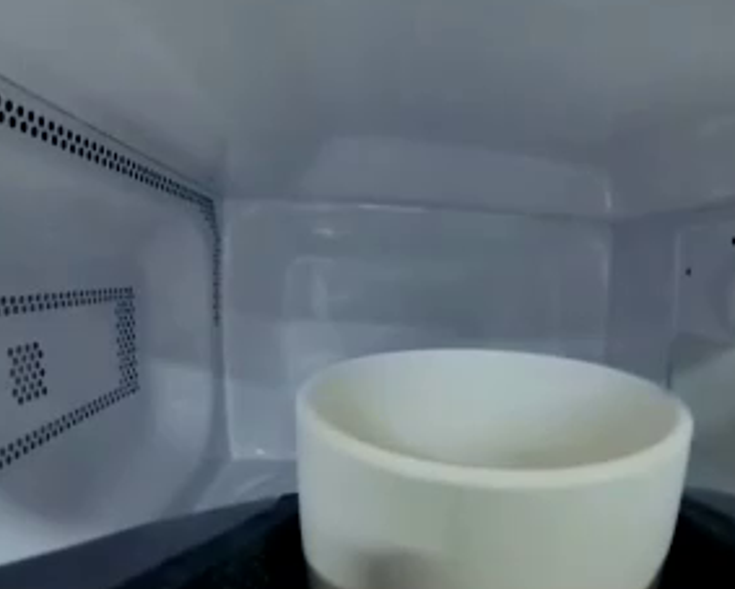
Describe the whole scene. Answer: The view looks into the pale interior of what appears to be a microwave, with patterns of small dark holes on the left wall. A round, off-white cup or bowl is in the foreground, with dark shapes on either side of it near the bottom of the photo.
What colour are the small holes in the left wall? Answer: The small holes look black.
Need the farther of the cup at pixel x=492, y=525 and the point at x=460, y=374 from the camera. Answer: The point at x=460, y=374
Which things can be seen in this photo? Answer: A round off-white cup or bowl, dark shapes beside its base, and the inside of what looks like a microwave are in view.
